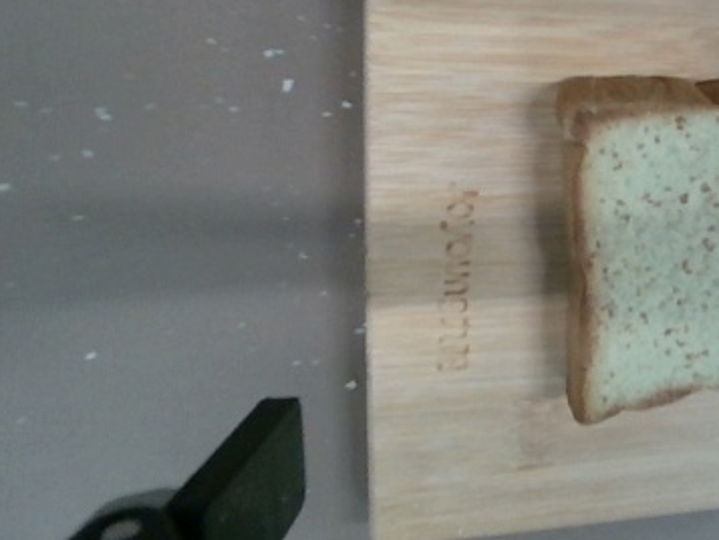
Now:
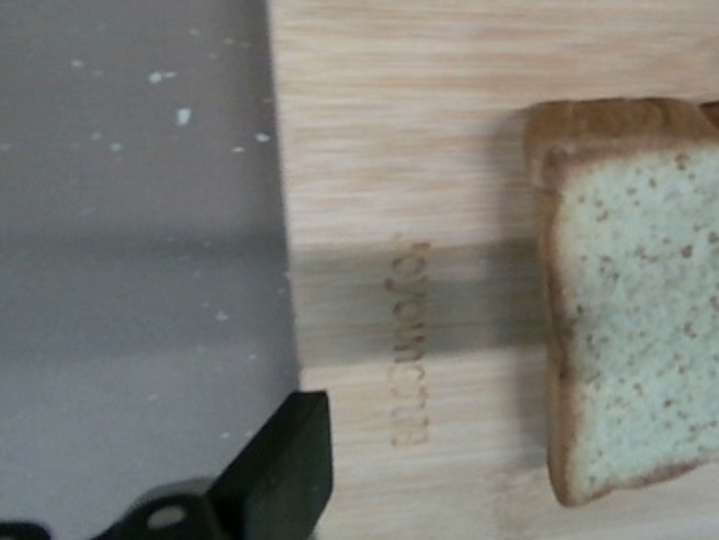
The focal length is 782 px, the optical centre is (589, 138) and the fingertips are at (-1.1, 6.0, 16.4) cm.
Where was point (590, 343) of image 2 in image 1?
[605, 274]
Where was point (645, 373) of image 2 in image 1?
[649, 304]
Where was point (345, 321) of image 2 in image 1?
[407, 256]
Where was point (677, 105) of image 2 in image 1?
[677, 81]
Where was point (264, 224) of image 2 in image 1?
[342, 180]
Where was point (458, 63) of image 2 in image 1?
[507, 44]
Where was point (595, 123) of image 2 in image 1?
[613, 91]
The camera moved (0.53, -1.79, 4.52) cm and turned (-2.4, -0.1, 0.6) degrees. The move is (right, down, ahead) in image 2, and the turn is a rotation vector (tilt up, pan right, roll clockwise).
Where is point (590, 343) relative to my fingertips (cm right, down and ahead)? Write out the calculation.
Match in image 1: (605, 274)
Lens distortion: small
With the camera's turn undone = (605, 274) rotated by (2.4, 0.1, -0.6) degrees = (608, 240)
Shift in y = 240 - 343 = -103 px
Pixels from centre = 240 - 138 = 102 px
Depth = (focal length * move down - pixels from centre * move ahead) / shift = (782 * (-1.79) - 102 * 4.52) / (-103) = (-1399.78 - 461.04) / (-103) = -1860.82 / (-103) = 18.1 cm
Right of the camera = (x - centre x) * depth / focal length = (590 - 589) * 18.1 / 782 = 0.0 cm
Down from the camera = (y - centre y) * depth / focal length = (343 - 138) * 18.1 / 782 = 4.7 cm
From the fingertips = (right, down, depth) - fingertips = (0.0, 4.7, 18.1) - (-1.1, 6.0, 16.4) = (1.1, -1.3, 1.7) cm
Between the fingers? no
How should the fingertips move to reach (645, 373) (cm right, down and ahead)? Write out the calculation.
Match in image 1: (649, 304)
Lens distortion: small
With the camera's turn undone = (649, 304) rotated by (2.4, 0.1, -0.6) degrees = (651, 269)
Shift in y = 269 - 373 = -104 px
Pixels from centre = 269 - 138 = 131 px
Depth = (focal length * move down - pixels from centre * move ahead) / shift = (782 * (-1.79) - 131 * 4.52) / (-104) = (-1399.78 - 592.12) / (-104) = -1991.9 / (-104) = 19.2 cm
Right of the camera = (x - centre x) * depth / focal length = (645 - 589) * 19.2 / 782 = 1.4 cm
Down from the camera = (y - centre y) * depth / focal length = (373 - 138) * 19.2 / 782 = 5.8 cm
From the fingertips = (right, down, depth) - fingertips = (1.4, 5.8, 19.2) - (-1.1, 6.0, 16.4) = (2.5, -0.2, 2.8) cm
Between the fingers? no
